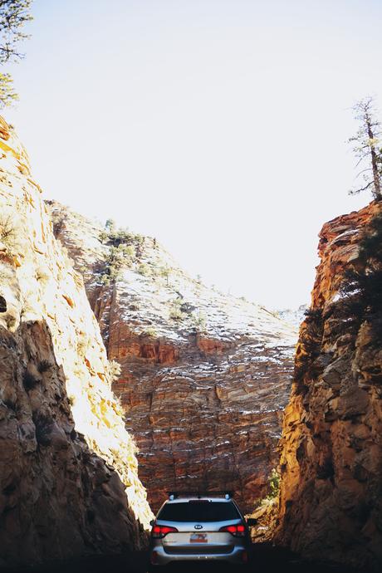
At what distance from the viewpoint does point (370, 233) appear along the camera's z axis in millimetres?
19141

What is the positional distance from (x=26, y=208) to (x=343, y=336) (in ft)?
40.8

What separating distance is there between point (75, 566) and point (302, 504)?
1051 centimetres

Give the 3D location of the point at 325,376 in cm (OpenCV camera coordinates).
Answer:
(419, 281, 1703)

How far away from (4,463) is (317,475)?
9.95 meters

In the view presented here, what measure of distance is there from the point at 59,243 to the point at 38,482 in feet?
54.5

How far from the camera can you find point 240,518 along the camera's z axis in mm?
9461

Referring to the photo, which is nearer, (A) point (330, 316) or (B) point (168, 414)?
(A) point (330, 316)

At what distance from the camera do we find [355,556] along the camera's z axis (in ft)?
39.7

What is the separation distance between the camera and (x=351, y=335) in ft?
57.3

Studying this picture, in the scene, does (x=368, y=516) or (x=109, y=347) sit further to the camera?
(x=109, y=347)

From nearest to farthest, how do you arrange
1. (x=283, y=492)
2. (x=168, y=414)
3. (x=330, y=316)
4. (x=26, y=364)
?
1. (x=26, y=364)
2. (x=330, y=316)
3. (x=283, y=492)
4. (x=168, y=414)

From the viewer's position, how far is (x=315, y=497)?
1683cm

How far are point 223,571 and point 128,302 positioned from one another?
5131 centimetres

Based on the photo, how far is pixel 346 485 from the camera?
1428cm

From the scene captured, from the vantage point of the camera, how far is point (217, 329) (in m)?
57.1

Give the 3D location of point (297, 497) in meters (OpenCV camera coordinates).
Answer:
(4.10, 8.11, 20.94)

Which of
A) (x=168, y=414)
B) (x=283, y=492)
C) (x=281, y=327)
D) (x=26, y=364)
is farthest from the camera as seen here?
(x=281, y=327)

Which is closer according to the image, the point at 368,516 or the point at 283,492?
the point at 368,516

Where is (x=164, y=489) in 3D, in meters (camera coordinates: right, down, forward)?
(-2.08, 16.17, 43.44)

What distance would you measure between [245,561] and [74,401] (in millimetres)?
11821

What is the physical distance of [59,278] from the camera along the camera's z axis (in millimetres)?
24172

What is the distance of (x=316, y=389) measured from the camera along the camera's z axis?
19.1 meters
